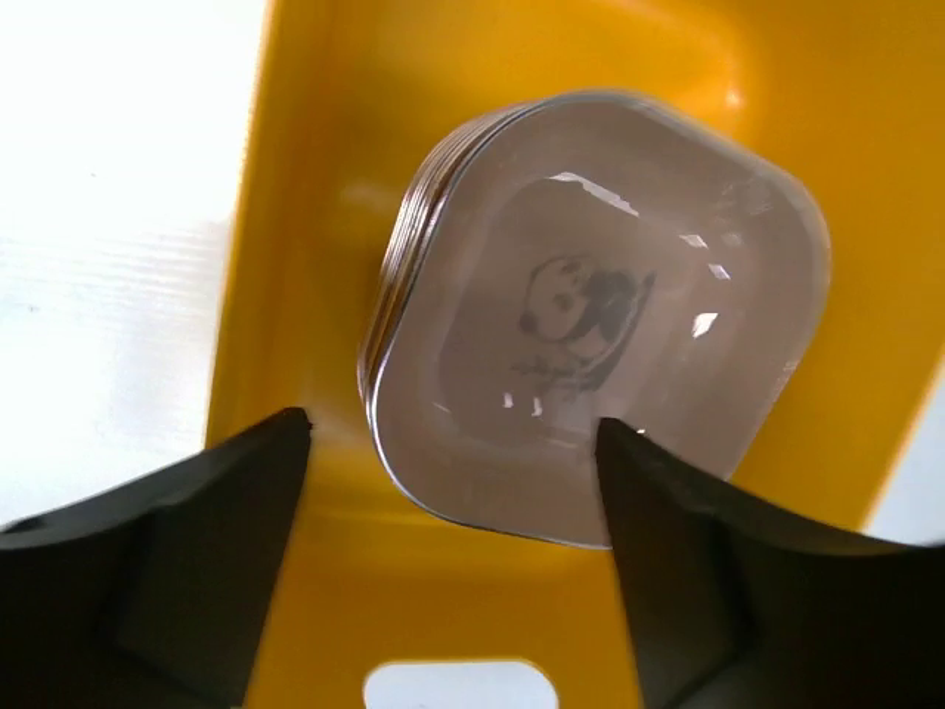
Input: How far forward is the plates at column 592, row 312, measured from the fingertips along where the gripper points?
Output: 7.5cm
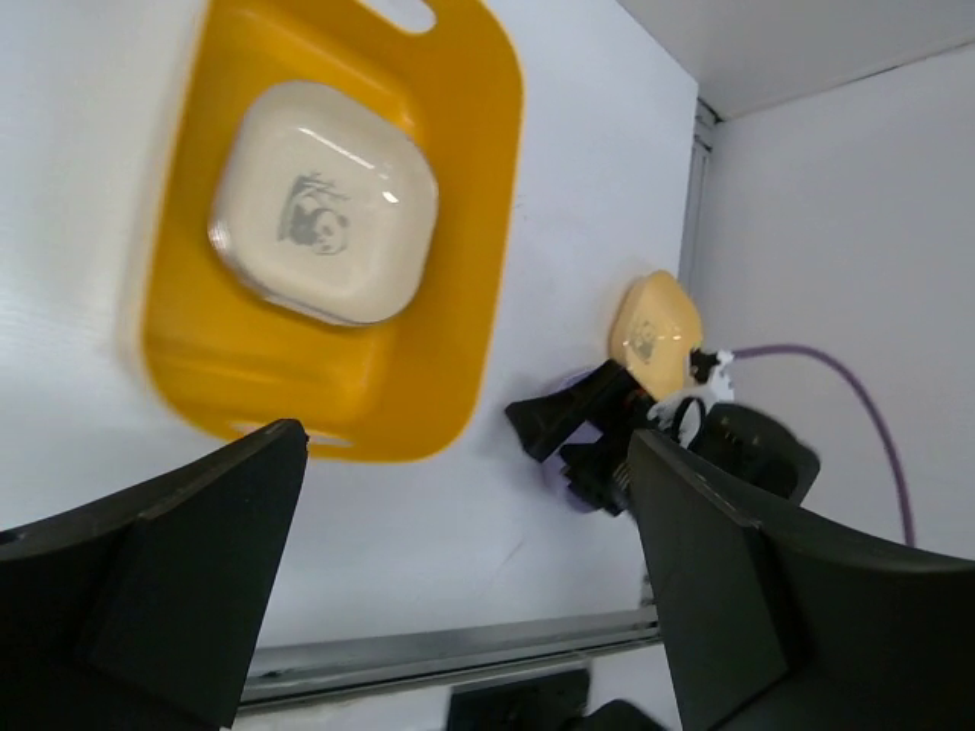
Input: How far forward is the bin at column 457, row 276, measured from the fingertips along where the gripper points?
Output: 24.7cm
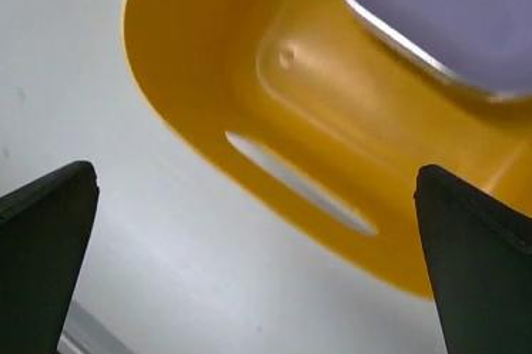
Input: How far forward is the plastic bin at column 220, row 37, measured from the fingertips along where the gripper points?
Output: 15.3cm
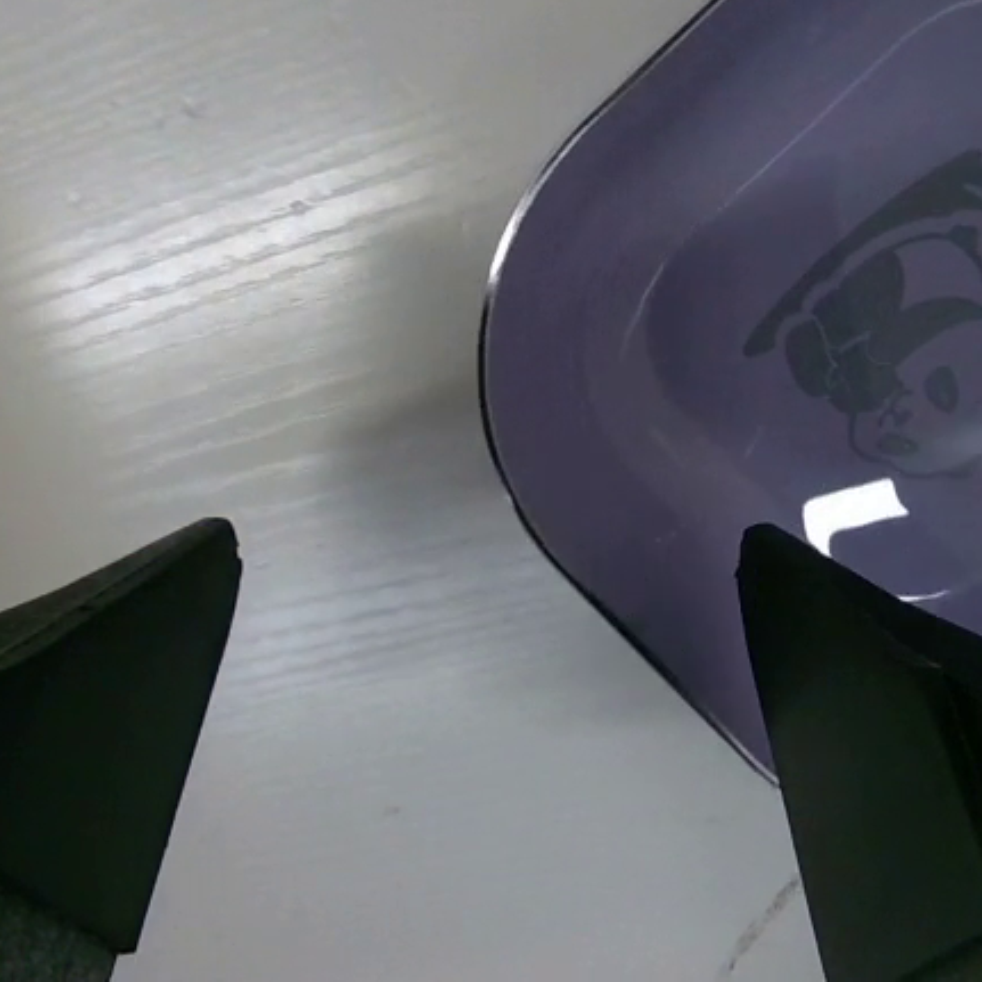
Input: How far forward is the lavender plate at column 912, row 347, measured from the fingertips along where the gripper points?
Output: 3.2cm
